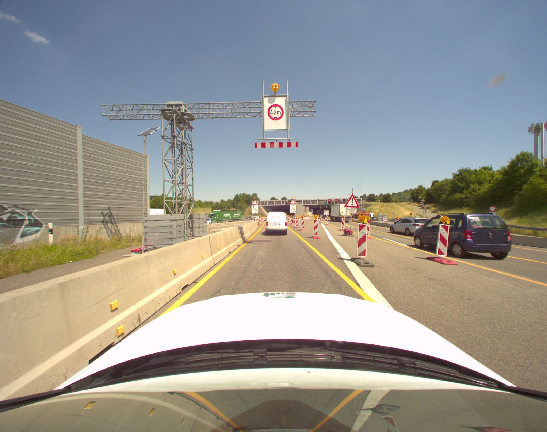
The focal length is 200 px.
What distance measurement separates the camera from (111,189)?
471 inches

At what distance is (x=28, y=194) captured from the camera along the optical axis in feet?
28.5

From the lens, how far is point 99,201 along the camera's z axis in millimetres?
11389

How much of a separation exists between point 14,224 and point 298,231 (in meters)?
16.5

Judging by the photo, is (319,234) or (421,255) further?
(319,234)

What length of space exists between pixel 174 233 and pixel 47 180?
6.89 metres

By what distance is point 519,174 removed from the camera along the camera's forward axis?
39.5 metres

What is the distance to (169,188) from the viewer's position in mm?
9320

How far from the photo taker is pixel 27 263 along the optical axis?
5.88m

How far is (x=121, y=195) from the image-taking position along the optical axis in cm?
1254

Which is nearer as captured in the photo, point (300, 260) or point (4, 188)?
point (300, 260)

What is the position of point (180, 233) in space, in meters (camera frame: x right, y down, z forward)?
(-3.97, 0.77, 8.39)

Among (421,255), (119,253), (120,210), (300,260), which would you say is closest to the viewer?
(300,260)

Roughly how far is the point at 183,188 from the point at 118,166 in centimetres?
582

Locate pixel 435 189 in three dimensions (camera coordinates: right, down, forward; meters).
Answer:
(58.44, -9.22, 75.48)

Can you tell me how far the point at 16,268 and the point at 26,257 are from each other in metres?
0.54

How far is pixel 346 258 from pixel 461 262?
364 cm

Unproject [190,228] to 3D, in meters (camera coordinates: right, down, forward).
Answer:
(-4.62, 0.70, 10.82)

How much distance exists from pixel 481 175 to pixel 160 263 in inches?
3011

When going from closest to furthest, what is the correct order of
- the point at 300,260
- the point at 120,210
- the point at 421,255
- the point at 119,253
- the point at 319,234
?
the point at 300,260 < the point at 421,255 < the point at 119,253 < the point at 120,210 < the point at 319,234

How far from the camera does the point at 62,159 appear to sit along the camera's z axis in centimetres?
985

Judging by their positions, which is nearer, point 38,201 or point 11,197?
point 11,197

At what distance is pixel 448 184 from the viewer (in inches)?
2765
